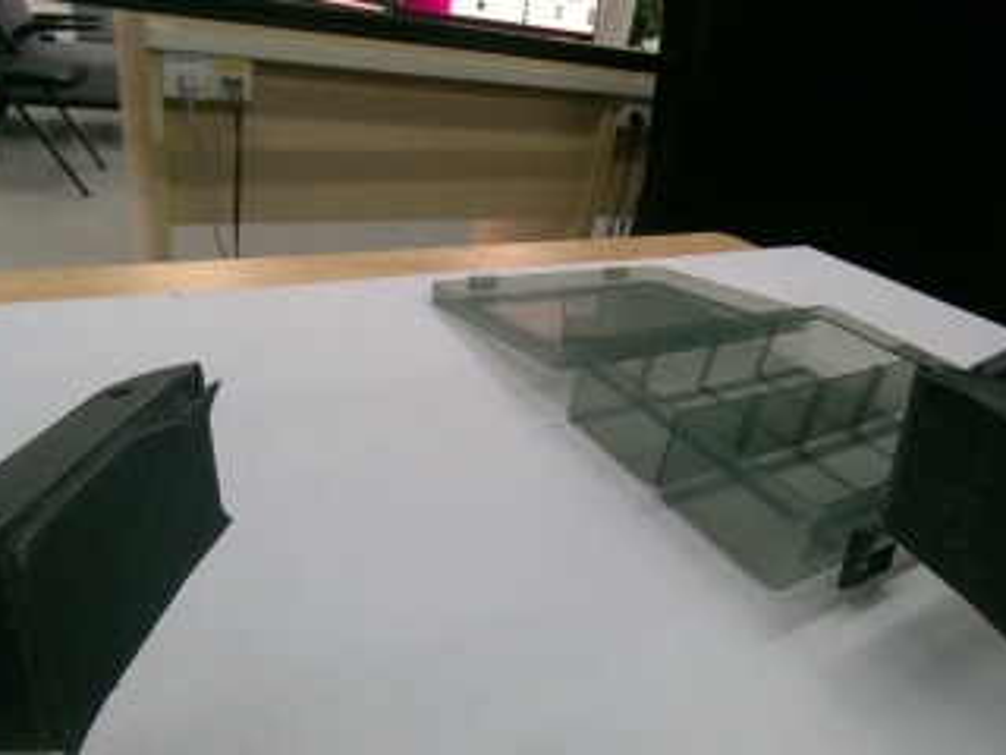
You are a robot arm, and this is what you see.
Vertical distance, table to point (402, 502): 0mm
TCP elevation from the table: 117mm
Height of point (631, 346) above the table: 35mm
